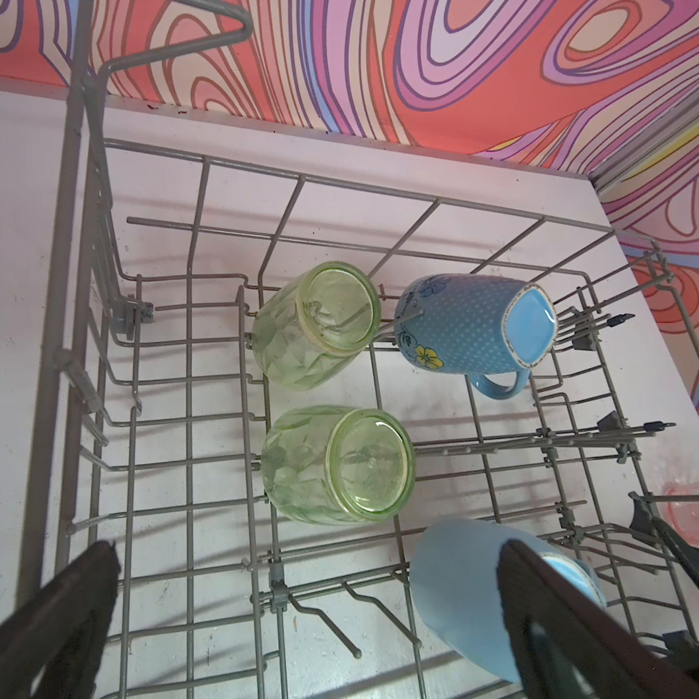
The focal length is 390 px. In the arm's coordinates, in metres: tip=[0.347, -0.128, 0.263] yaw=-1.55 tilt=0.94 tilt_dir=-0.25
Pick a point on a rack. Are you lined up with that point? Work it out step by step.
Rack: at (158, 321)
Going straight down, the gripper lands at: (197, 545)
Offset right in the picture ≈ -0.051 m
Offset up in the picture ≈ 0.170 m
Picture right, in the arm's axes = (cos(yaw), sin(yaw)) = (cos(-1.55), sin(-1.55)) = (0.021, -1.000)
Picture up, in the arm's axes = (-sin(yaw), cos(yaw)) = (1.000, 0.021)
Move = offset right × picture right + offset up × picture up = -0.051 × (0.021, -1.000) + 0.170 × (1.000, 0.021) = (0.169, 0.055) m
Target = tip + move = (0.347, -0.128) + (0.169, 0.055) = (0.516, -0.073) m
Length of the move = √(0.169² + 0.055²) = 0.178 m
Lined up (within 0.02 m)? 0.178 ≥ 0.02, so no
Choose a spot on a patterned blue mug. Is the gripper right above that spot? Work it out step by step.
Patterned blue mug: at (476, 326)
Going straight down, the gripper lands at: (197, 545)
Offset right in the picture ≈ 0.164 m
Offset up in the picture ≈ 0.130 m
Picture right, in the arm's axes = (cos(yaw), sin(yaw)) = (cos(-1.55), sin(-1.55)) = (0.021, -1.000)
Picture up, in the arm's axes = (-sin(yaw), cos(yaw)) = (1.000, 0.021)
Move = offset right × picture right + offset up × picture up = 0.164 × (0.021, -1.000) + 0.130 × (1.000, 0.021) = (0.133, -0.161) m
Target = tip + move = (0.347, -0.128) + (0.133, -0.161) = (0.480, -0.289) m
Length of the move = √(0.133² + (-0.161)²) = 0.209 m
Lined up (within 0.02 m)? 0.209 ≥ 0.02, so no
